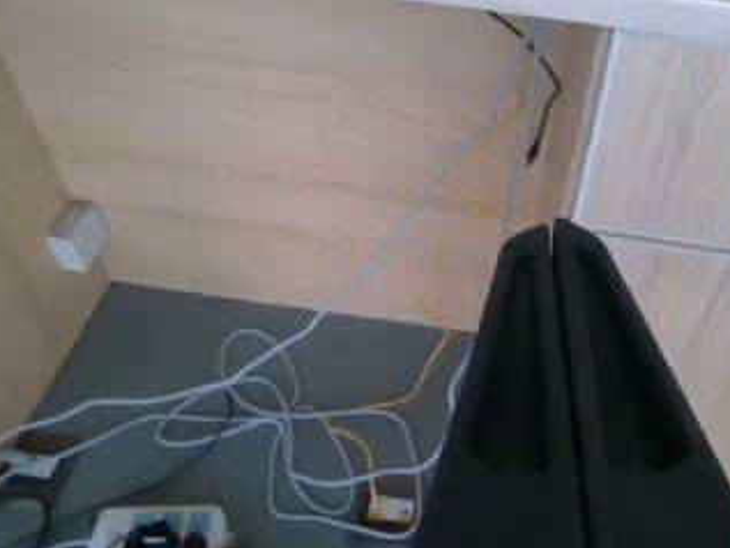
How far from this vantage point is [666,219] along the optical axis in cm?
38.2

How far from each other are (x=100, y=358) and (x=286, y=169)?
48.3cm

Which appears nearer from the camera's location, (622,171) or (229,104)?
(622,171)

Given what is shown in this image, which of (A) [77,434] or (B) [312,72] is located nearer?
(B) [312,72]

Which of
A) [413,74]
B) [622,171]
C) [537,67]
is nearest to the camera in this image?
[622,171]

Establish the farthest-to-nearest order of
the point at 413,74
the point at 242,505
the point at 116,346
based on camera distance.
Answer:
the point at 116,346
the point at 242,505
the point at 413,74

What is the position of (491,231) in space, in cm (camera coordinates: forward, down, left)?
(112.0, -6.3, -19.2)

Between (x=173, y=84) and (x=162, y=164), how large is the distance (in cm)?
16.0

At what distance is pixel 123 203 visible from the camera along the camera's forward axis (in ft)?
4.211

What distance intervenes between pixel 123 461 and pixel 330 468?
314 mm

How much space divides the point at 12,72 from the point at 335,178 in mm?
448

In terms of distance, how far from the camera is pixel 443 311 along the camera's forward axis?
1301 millimetres

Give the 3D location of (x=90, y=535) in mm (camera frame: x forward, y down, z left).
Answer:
(1169, 374, 380)

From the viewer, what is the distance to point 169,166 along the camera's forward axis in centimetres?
119.5

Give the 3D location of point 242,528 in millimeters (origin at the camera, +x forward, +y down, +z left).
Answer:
(1157, 372, 170)

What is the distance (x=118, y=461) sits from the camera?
1.236 meters

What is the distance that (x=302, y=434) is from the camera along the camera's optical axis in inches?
48.75

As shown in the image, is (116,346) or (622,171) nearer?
(622,171)

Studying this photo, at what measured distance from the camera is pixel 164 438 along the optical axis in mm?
1251

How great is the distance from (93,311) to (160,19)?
59.9cm

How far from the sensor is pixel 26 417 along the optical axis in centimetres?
128.3

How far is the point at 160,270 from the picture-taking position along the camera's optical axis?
1.400 metres

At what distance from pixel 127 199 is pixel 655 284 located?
39.87 inches
